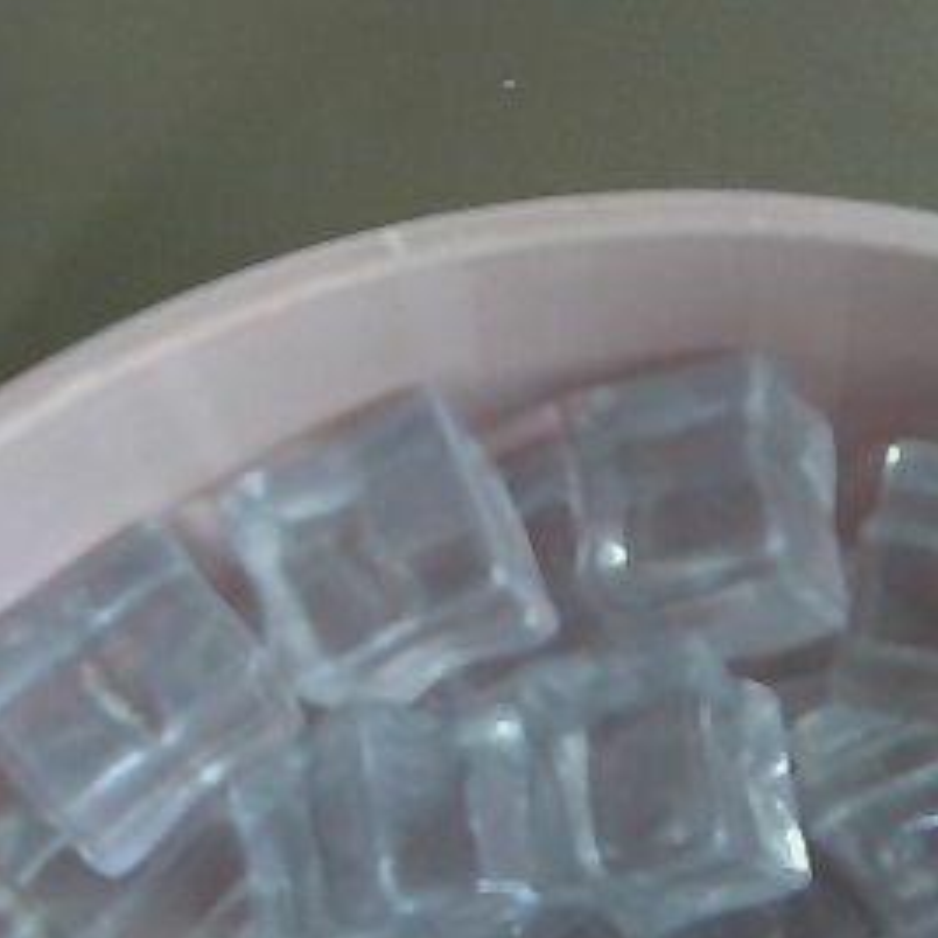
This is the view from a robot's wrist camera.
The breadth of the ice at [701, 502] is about 0.024 m.
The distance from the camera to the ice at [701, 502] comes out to 0.153 m.
